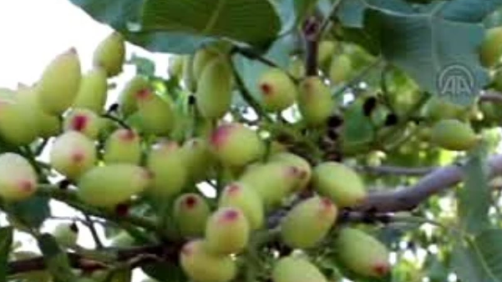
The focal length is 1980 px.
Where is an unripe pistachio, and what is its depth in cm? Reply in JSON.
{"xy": [113, 184], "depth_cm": 58.8}
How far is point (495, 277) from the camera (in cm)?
67.4
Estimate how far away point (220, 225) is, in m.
0.577
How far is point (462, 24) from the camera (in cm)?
65.5
